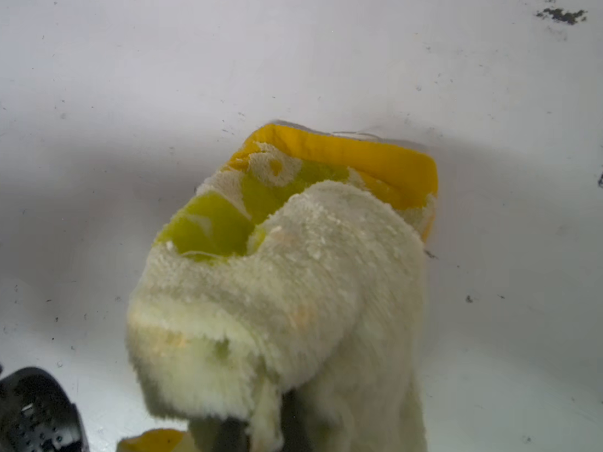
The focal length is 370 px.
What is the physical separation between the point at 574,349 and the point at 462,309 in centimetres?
5.5

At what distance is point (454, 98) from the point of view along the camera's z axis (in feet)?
0.793

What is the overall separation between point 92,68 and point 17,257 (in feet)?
0.449

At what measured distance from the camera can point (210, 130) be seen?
0.241 m

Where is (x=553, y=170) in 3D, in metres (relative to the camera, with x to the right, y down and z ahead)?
(0.146, -0.032, 0.232)

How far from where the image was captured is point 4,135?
0.246 meters

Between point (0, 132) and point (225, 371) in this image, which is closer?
point (225, 371)

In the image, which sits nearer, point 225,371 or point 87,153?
point 225,371

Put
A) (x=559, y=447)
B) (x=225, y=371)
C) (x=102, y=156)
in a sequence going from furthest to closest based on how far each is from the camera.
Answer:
(x=102, y=156), (x=559, y=447), (x=225, y=371)

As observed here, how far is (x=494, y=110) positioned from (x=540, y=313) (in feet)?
0.370

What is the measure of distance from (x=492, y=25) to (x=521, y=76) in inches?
1.53

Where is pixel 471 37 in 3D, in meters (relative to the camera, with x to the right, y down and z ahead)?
(0.112, -0.118, 0.250)

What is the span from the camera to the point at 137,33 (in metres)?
0.259

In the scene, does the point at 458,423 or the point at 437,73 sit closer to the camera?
the point at 458,423

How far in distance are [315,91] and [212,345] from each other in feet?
0.655

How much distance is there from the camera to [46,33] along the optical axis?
262 millimetres

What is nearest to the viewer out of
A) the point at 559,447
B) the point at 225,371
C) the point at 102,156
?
the point at 225,371

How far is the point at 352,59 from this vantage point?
0.249 meters

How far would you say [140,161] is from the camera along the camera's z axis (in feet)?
0.784

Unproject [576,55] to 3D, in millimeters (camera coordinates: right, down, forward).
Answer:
(172, -102, 245)

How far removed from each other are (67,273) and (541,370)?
10.90 inches

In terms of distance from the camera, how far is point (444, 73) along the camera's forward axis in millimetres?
245

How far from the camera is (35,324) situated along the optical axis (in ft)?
0.725
